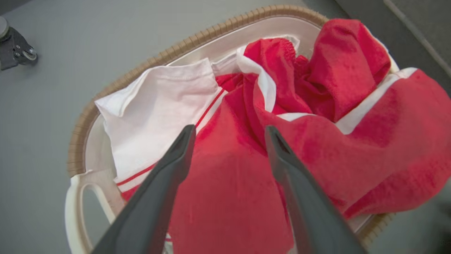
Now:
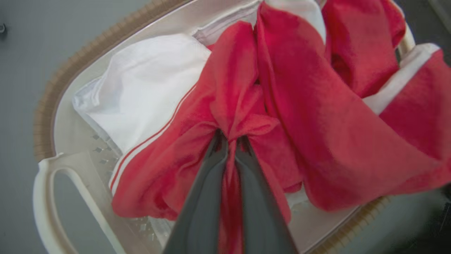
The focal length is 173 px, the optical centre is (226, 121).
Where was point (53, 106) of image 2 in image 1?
[87, 127]
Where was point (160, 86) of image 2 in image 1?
[178, 111]
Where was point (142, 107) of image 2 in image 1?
[161, 130]
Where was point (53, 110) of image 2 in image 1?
[87, 131]
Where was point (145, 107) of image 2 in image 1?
[164, 129]
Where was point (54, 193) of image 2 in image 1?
[83, 206]
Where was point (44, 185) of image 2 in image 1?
[75, 198]
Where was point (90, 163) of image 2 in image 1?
[112, 180]
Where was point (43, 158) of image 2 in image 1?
[75, 174]
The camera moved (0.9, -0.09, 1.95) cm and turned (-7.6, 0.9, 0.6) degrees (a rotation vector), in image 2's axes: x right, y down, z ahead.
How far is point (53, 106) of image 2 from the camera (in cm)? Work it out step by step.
In image 1: (87, 127)
Lens distortion: too large to triangulate
Depth by eye ≈ 12.9 cm
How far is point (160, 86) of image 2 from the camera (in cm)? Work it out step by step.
In image 1: (178, 111)
Lens distortion: small
With the camera's turn undone = (178, 111) rotated by (7.6, -0.9, -0.6) degrees = (174, 88)
Parallax in x = 174 - 160 = 14 px
Pixels from centre = 174 - 226 = -52 px
Depth = (focal length · move right - pixels from centre · move ahead) / parallax = (173 · 0.9 - (-52) · 1.95) / 14 = (155.7 - (-101.4)) / 14 = 257.1 / 14 = 18.4 cm
